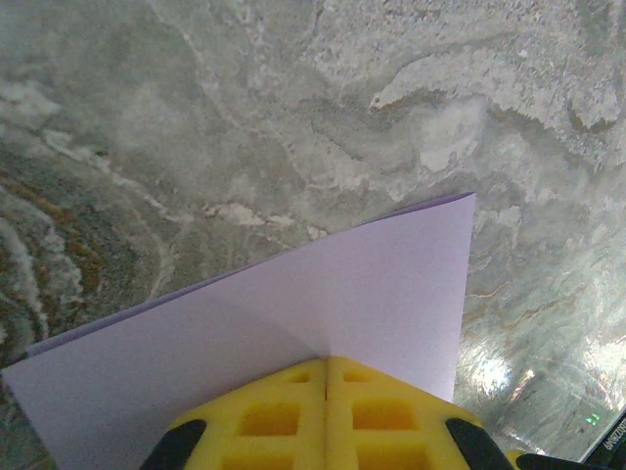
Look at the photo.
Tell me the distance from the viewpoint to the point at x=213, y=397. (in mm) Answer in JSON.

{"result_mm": 77}

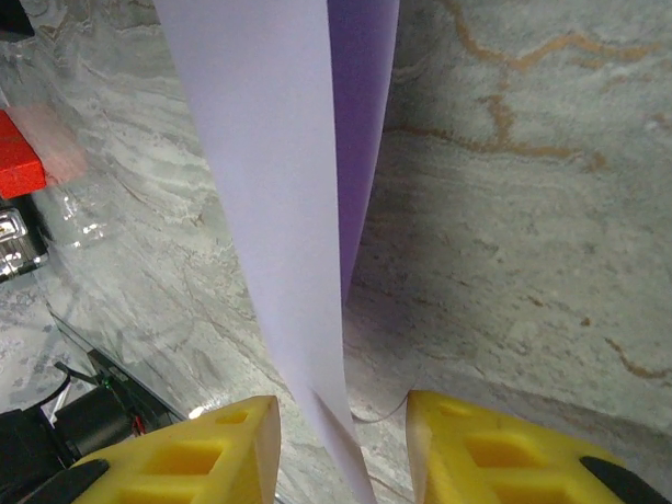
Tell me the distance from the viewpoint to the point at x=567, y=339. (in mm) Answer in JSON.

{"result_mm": 84}

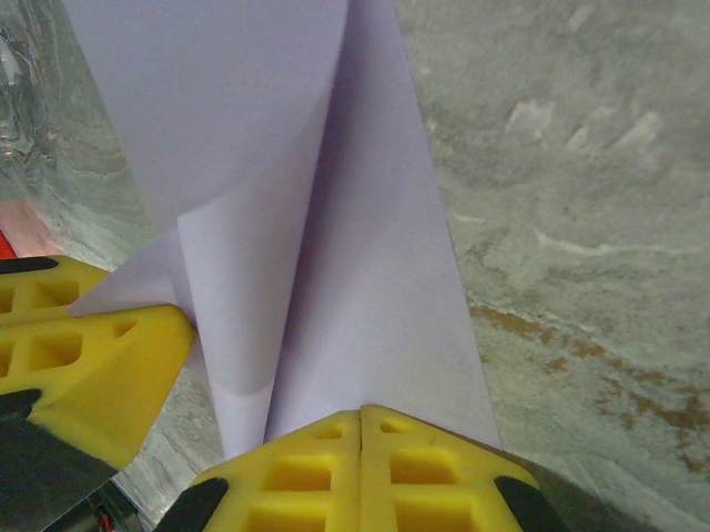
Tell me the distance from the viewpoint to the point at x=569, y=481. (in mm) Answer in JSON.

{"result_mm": 65}

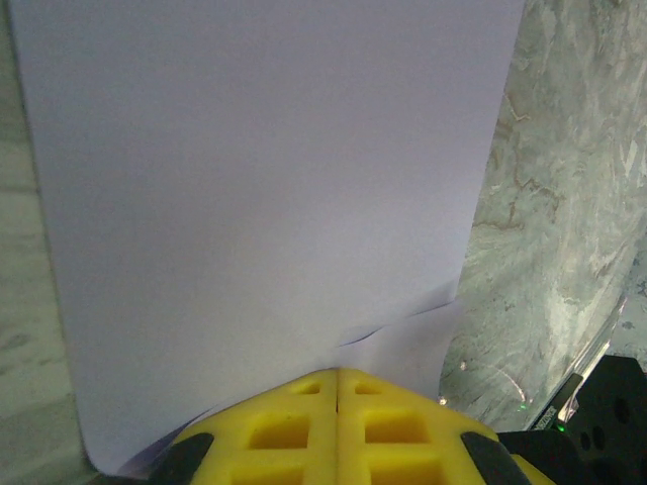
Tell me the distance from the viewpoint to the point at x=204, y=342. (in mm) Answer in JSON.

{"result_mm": 64}

